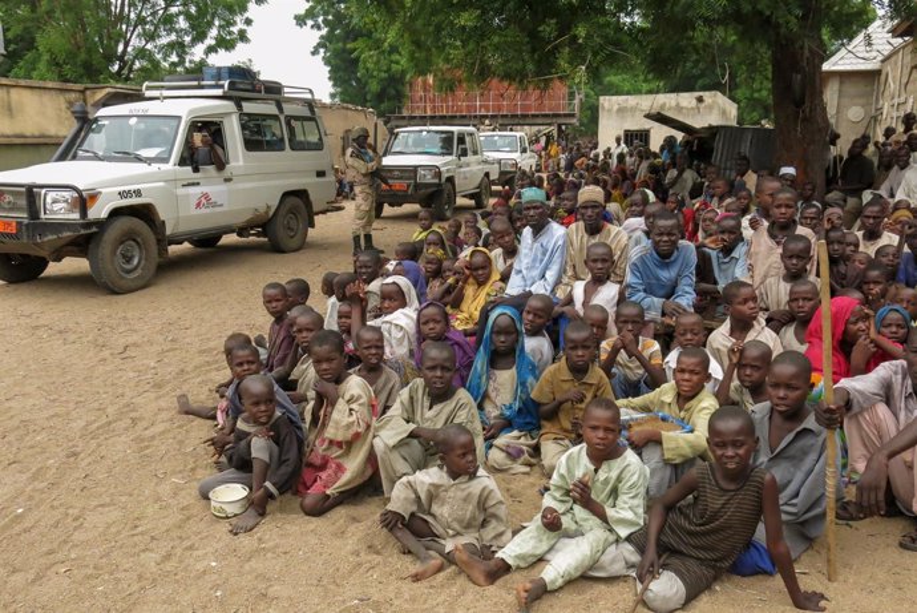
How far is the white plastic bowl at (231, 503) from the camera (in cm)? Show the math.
Endpoints: (208, 501), (248, 501)
Real size ≈ 20.0 cm
Apparent size = 248 − 208 = 40 px
Focal length ≈ 730 px
Distance from the camera = focal length × real size ÷ apparent size = 730 × 20.0 ÷ 40 = 365.0 cm
